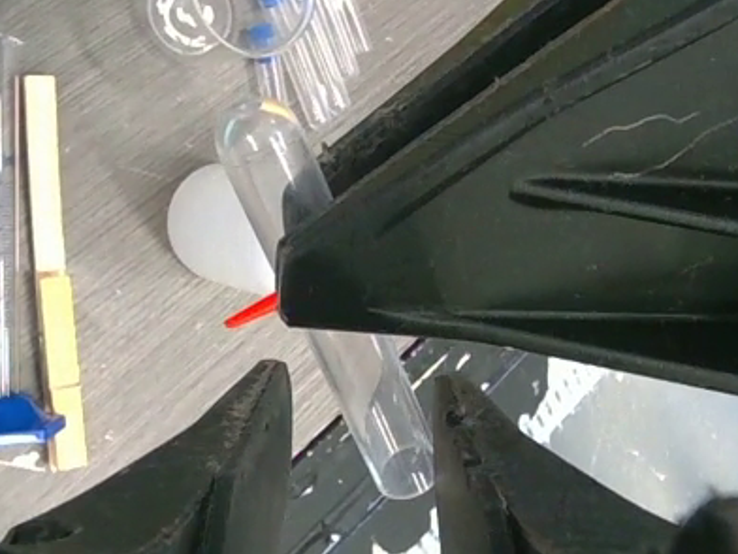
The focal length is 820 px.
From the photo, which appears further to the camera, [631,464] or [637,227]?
[631,464]

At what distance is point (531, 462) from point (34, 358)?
1.054ft

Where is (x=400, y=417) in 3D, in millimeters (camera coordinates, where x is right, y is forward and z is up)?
(5, 141, -24)

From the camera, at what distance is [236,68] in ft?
1.338

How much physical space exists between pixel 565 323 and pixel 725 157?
31 mm

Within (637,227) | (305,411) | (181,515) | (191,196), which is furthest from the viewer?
(305,411)

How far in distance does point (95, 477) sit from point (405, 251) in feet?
1.081

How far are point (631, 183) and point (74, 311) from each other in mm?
321

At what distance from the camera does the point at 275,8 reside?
41.3 cm

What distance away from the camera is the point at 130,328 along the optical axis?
393 mm

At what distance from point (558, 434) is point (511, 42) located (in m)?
0.495

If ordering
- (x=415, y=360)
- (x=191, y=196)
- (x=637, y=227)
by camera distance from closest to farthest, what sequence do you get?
(x=637, y=227)
(x=191, y=196)
(x=415, y=360)

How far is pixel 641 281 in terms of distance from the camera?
0.116 meters

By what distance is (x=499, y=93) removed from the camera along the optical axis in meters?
0.104

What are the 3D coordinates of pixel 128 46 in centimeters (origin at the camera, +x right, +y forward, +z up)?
(-11.1, 37.7, 10.7)

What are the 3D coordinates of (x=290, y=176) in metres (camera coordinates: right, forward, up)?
(-0.011, 0.116, 0.014)

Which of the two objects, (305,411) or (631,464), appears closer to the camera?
(305,411)

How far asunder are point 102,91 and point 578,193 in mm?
314

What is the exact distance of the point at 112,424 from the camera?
1.293 feet

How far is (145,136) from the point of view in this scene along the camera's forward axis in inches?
15.21

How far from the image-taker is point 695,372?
0.377 ft

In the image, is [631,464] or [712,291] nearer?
[712,291]

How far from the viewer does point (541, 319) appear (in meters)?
0.117
